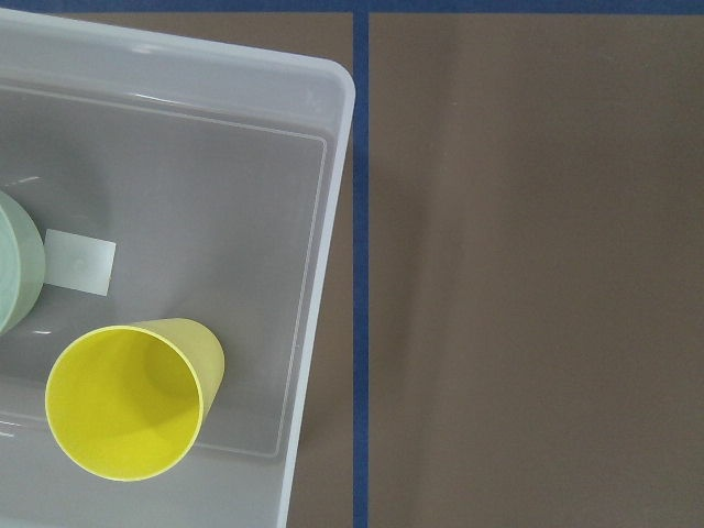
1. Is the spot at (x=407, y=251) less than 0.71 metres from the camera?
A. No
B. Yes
B.
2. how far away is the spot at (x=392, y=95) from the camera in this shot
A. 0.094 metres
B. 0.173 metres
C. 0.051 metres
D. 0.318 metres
D.
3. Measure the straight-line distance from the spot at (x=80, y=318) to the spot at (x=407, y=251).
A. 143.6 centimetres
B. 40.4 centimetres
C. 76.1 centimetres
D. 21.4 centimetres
D.
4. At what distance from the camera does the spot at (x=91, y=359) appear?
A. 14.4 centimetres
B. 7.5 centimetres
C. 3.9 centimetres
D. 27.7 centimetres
D.
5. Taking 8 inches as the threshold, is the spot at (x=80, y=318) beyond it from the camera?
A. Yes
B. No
A.
